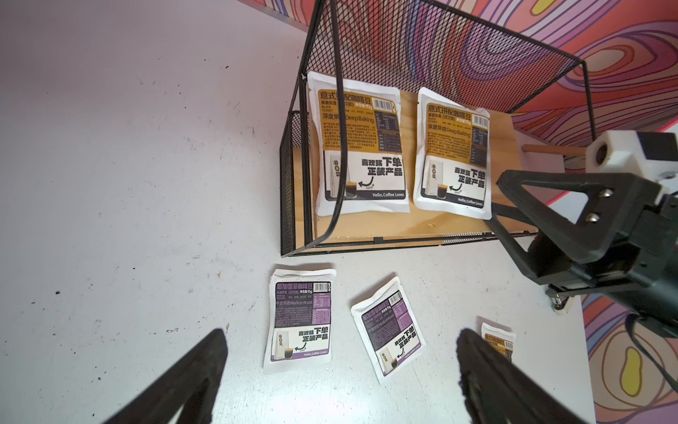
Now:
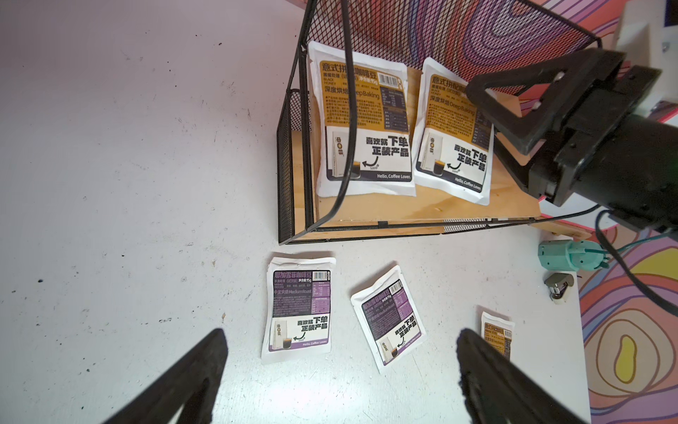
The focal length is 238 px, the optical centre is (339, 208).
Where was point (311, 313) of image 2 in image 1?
[312, 324]
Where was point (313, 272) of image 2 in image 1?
[313, 284]
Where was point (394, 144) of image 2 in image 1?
[388, 165]
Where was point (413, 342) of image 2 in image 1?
[413, 353]
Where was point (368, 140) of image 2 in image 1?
[363, 162]
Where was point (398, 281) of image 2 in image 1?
[398, 292]
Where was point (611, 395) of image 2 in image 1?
[618, 409]
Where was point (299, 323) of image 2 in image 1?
[300, 334]
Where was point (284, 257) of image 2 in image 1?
[286, 269]
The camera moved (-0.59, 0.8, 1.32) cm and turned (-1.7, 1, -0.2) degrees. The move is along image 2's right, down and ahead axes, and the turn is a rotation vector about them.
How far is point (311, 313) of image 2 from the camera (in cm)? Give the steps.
In image 1: (312, 324)
Lens distortion: small, but non-square pixels can throw off triangulation
Depth by eye ≈ 32.0 cm
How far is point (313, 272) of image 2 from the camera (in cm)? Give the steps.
In image 1: (313, 284)
Lens distortion: small
With the camera's turn undone = (313, 284) rotated by (1.7, -1, 0.2) degrees = (309, 276)
Disparity in x = 309 − 313 = -4 px, too small to triangulate
Depth by eye ≈ 32.8 cm
